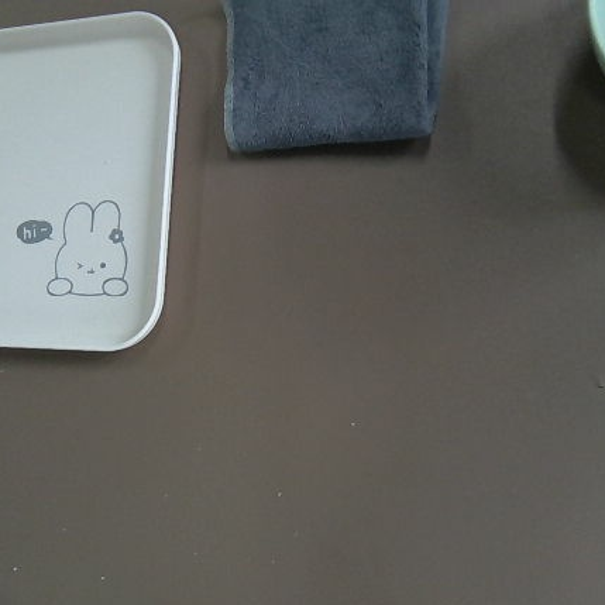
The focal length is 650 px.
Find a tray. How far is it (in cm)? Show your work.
Position in the image: (2, 158)
Endpoints: (5, 30), (5, 346)
Size in pixels = 346 - 30 = 316 px
Physical size ≈ 22.4 cm
Depth = focal length * physical size / size in pixels = 650 * 22.4 / 316 = 46.1 cm
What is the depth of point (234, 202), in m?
0.401
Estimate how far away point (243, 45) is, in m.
0.403
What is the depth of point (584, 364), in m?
0.333
